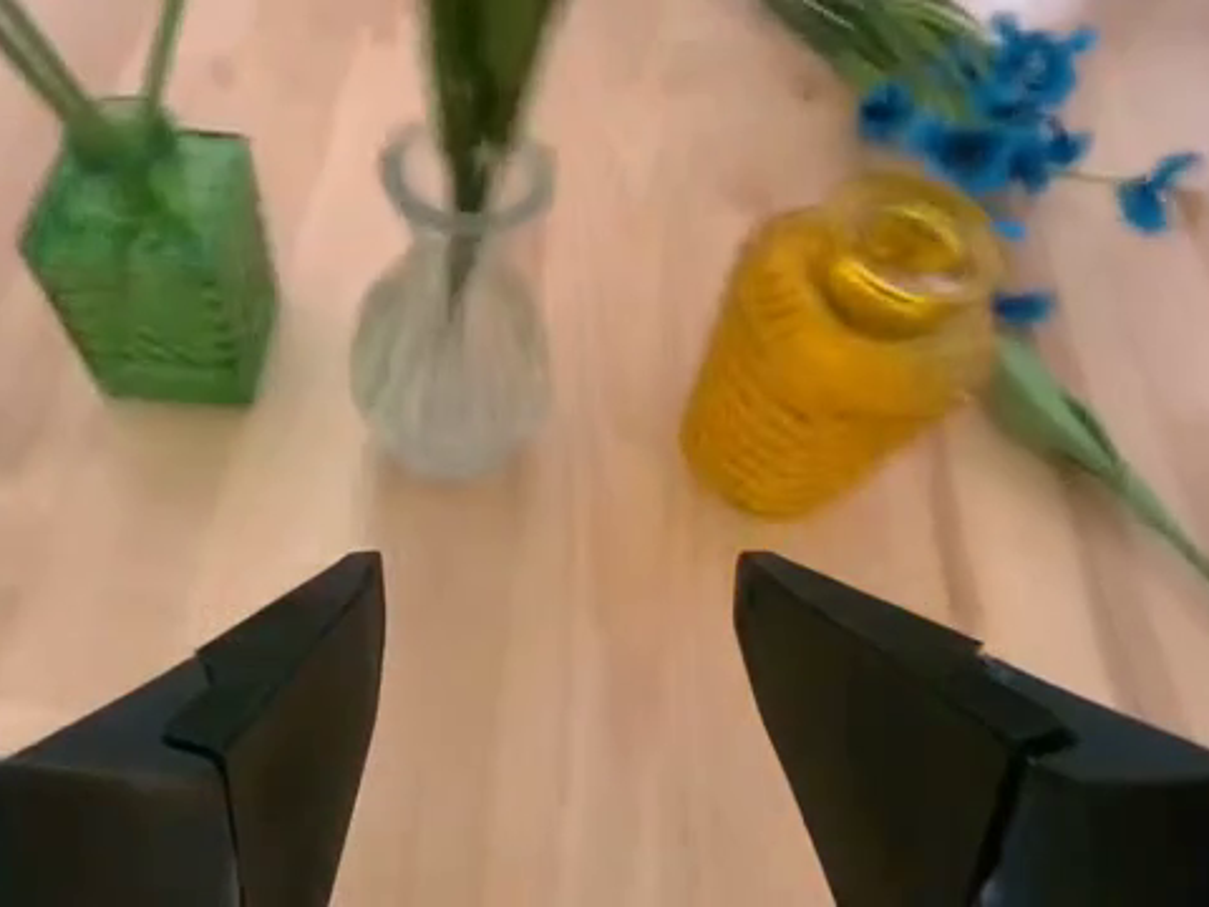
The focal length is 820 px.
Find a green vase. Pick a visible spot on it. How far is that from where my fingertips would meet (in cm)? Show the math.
Where the fingertips would meet: at (563, 604), depth ≈ 11.0 cm
Green vase: at (152, 265), depth ≈ 21.4 cm
Forward = object depth - fingertip depth = 21.4 - 11.0 = 10.4 cm
Right of the fingertips ≈ -9.8 cm
Down from the fingertips ≈ -7.1 cm
Total distance = √(forward² + right² + down²) = √(10.4² + (-9.8)² + (-7.1)²) = 16.0 cm
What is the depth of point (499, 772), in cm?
22.1
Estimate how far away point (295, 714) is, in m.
0.073
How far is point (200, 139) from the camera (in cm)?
23.2
